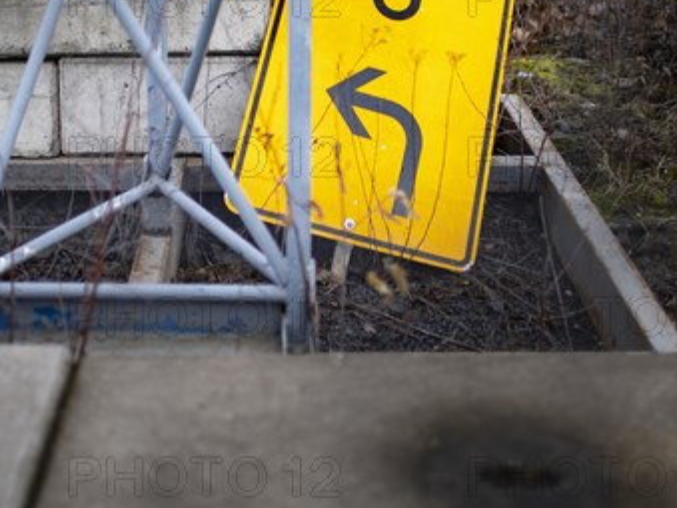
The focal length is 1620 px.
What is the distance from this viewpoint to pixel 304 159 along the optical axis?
13.5 ft

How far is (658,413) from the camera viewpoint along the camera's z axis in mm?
3279

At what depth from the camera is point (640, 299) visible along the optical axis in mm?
4825

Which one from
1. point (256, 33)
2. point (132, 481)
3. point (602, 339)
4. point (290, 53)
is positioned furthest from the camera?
point (256, 33)

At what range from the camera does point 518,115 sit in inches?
268

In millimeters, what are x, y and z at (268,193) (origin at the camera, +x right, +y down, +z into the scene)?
(-228, -199, 5273)

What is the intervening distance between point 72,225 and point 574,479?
2.10 metres

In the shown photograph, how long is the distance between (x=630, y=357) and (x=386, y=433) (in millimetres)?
666

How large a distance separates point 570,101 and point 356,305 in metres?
2.28

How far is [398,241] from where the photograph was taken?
522 cm

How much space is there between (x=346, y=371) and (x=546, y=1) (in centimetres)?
487

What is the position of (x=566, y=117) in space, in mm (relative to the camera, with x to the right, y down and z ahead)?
(986, -593, 7055)

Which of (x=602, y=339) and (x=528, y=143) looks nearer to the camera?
(x=602, y=339)

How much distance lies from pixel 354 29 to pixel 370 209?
1.98ft

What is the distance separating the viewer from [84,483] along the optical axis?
296 cm

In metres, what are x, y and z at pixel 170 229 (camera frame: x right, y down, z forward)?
(-0.58, -0.09, 5.55)

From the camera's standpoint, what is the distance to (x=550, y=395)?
132 inches

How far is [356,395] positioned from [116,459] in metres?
0.54

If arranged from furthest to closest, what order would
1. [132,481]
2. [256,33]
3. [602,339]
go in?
[256,33], [602,339], [132,481]

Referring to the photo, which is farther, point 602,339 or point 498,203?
point 498,203

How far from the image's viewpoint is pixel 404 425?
320 cm

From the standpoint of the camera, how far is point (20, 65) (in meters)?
6.10
